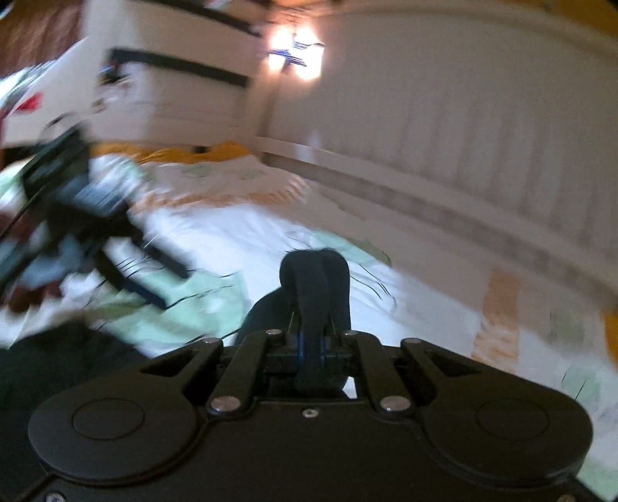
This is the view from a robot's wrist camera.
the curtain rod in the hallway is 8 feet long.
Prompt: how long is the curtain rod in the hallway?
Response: 8 feet

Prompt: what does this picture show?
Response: a black gripper pointing out over pale patterned bedding, with a glowing lamp up on the wall behind.

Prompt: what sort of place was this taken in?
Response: it looks like a bedroom, with patterned bedding spread out in front of the camera.

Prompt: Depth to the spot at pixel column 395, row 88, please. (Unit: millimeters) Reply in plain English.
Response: The depth is 958mm.

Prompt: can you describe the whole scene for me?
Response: a black gripper fills the bottom of the view, in front of white bedding with green and orange patches. on the left there's a blurry dark device and some dark fabric below it. a pale wall rises behind, with a bright lamp near the top.

